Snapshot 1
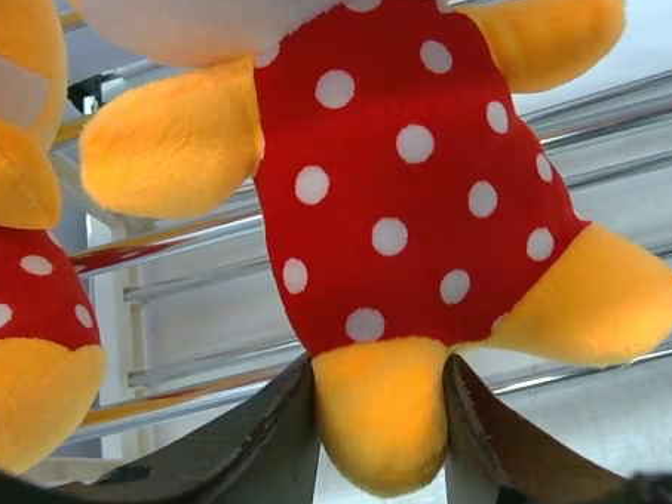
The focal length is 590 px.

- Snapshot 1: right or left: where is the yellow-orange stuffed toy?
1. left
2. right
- 1
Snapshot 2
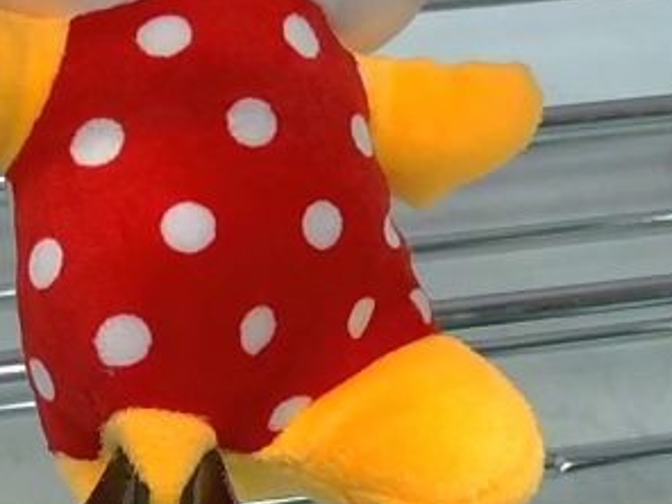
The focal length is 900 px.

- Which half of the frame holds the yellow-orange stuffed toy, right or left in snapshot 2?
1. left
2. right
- 1
